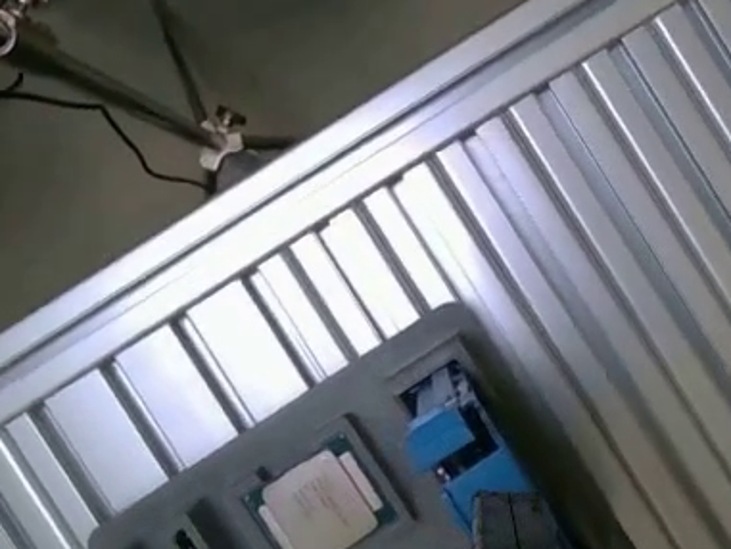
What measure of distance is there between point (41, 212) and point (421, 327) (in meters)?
1.051

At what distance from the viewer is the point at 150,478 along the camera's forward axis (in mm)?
361

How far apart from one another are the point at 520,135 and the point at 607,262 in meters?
0.071

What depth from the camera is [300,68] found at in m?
1.183

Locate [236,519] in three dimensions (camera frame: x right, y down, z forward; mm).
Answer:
(-57, 111, 348)

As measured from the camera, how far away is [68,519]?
0.366m

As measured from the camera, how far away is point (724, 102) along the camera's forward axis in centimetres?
33.4

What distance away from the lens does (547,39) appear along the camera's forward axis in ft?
1.128

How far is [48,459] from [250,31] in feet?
3.109

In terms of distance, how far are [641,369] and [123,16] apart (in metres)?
1.110

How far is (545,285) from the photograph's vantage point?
342mm

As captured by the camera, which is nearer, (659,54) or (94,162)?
(659,54)

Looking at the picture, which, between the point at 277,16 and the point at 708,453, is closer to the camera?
the point at 708,453

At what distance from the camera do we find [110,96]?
58.4 centimetres

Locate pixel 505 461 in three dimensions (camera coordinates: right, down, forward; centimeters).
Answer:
(3.5, 4.7, 18.7)

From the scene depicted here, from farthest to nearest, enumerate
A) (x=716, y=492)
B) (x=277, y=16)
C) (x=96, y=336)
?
(x=277, y=16) → (x=96, y=336) → (x=716, y=492)

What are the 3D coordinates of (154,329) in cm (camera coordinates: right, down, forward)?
(-9.7, 2.5, 36.3)

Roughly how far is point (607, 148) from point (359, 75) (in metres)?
0.874

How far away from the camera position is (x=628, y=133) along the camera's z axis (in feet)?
1.112

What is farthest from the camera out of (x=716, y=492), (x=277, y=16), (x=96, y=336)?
(x=277, y=16)

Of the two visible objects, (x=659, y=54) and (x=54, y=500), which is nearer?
(x=659, y=54)

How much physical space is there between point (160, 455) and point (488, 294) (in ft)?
0.558

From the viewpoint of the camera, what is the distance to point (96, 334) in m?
0.365
